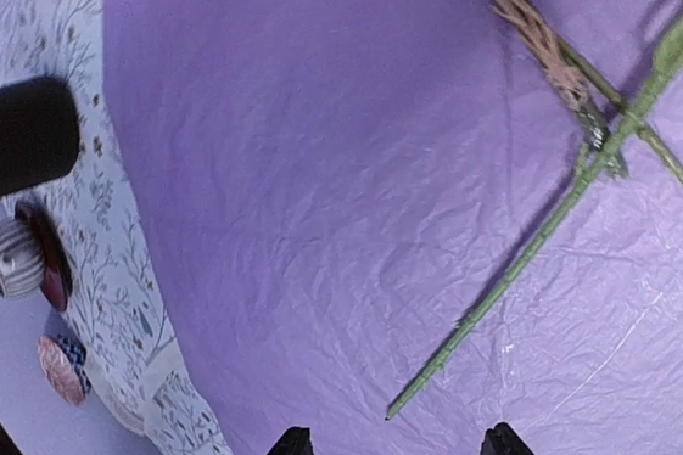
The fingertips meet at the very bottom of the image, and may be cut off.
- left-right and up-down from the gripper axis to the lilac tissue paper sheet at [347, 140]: 2.0 cm to the left; 4.7 cm up
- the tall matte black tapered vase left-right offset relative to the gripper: 28.6 cm to the left
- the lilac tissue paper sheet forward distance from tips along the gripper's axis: 11.9 cm
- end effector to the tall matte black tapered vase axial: 19.9 cm
